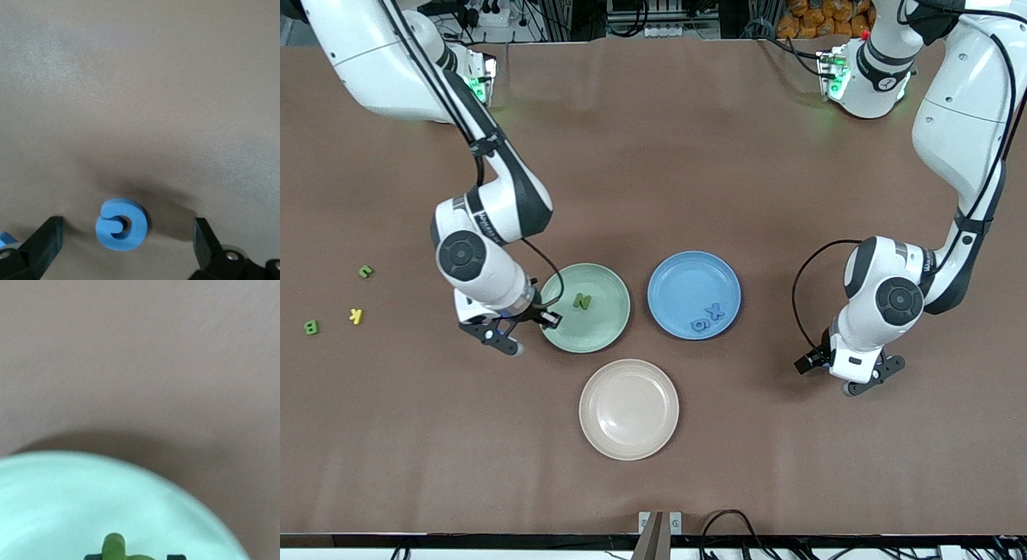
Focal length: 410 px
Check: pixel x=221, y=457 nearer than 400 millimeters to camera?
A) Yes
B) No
A)
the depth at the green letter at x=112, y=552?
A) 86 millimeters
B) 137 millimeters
B)
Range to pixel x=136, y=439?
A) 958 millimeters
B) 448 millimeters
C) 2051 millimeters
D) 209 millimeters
D)
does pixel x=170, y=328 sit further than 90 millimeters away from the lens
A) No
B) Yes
B)
